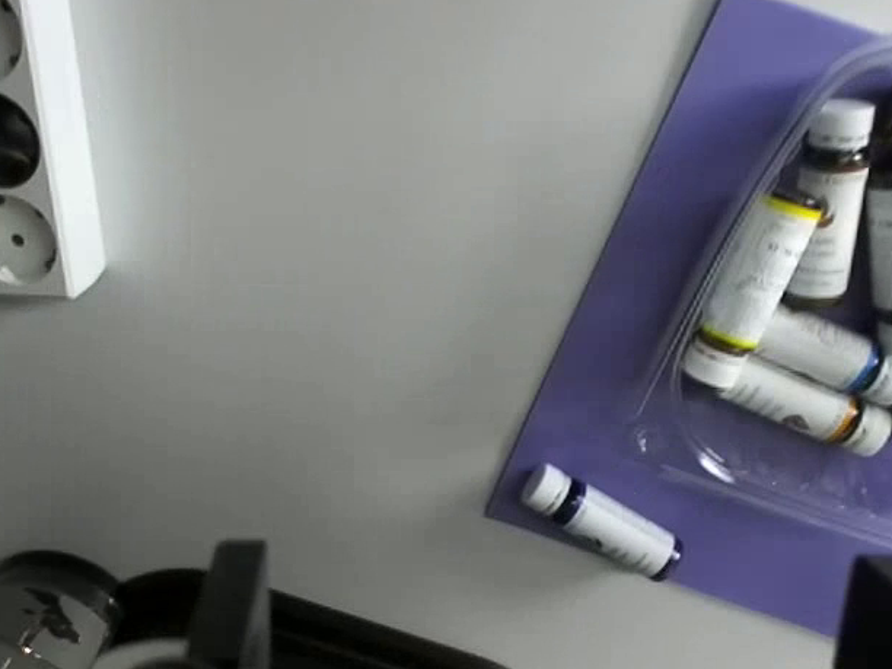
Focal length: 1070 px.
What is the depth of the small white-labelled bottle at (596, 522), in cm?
50.7
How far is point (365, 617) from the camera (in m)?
0.572
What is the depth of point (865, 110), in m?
0.388
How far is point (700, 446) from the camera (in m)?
0.488
